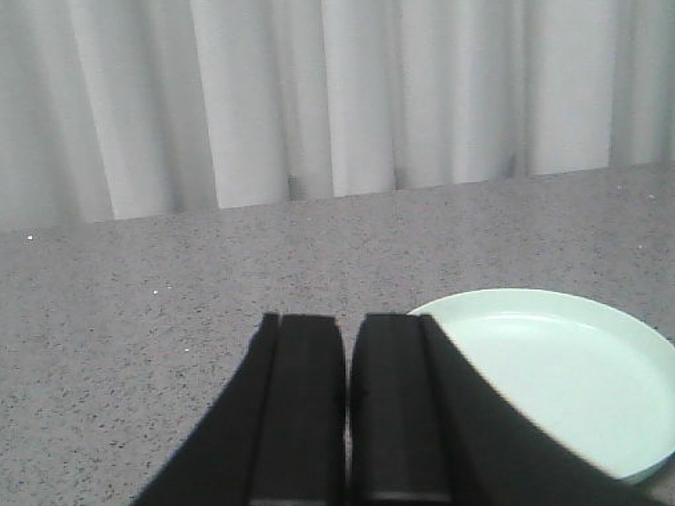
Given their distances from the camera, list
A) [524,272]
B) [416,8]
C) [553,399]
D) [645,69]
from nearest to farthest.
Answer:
[553,399] → [524,272] → [416,8] → [645,69]

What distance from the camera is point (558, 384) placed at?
0.40 metres

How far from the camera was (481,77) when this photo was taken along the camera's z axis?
69.0 centimetres

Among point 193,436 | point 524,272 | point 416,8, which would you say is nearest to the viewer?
point 193,436

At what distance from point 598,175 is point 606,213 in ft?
0.35

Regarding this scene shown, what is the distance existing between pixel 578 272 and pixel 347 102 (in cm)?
30.3

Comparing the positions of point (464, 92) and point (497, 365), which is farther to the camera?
point (464, 92)

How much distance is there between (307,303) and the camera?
1.722 feet

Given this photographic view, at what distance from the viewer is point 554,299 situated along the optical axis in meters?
0.46

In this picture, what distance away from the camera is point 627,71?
722 mm

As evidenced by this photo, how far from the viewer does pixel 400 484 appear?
7.8cm

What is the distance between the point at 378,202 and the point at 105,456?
39.8 cm

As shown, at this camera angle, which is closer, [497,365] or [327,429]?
[327,429]

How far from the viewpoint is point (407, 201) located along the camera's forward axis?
0.70 metres

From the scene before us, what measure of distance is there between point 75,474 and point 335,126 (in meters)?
0.44

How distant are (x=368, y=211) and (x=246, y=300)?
0.20 metres

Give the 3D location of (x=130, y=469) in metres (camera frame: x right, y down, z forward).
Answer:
(-0.116, 0.121, 0.381)

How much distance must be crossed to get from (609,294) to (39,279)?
0.50m

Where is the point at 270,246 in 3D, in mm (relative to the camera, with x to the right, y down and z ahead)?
(-65, -7, 630)

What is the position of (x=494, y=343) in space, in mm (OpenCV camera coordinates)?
(107, 61, 448)

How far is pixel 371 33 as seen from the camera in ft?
2.20

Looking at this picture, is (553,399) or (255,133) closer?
(553,399)

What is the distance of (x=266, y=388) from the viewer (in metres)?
0.09
